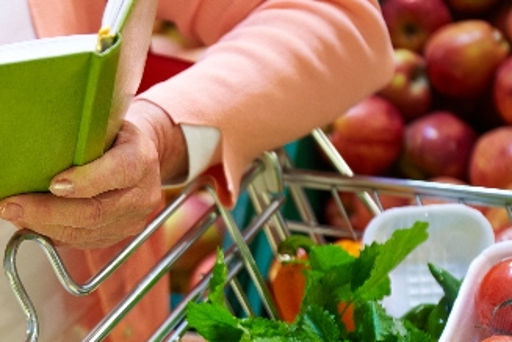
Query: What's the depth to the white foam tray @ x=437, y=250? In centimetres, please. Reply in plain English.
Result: The distance from the camera to the white foam tray @ x=437, y=250 is 105.5 centimetres.
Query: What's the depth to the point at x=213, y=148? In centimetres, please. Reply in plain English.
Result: The distance from the camera to the point at x=213, y=148 is 99.2 centimetres.
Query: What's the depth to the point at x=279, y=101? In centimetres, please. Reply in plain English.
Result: The distance from the camera to the point at x=279, y=101 is 101.7 centimetres.
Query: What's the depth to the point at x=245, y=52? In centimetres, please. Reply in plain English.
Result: The distance from the camera to the point at x=245, y=52 is 101.6 centimetres.
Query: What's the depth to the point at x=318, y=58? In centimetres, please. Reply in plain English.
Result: The distance from the camera to the point at x=318, y=58 is 103.4 centimetres.
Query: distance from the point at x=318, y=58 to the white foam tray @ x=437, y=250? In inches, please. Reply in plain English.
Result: The segment joining the point at x=318, y=58 and the white foam tray @ x=437, y=250 has a length of 6.6 inches.
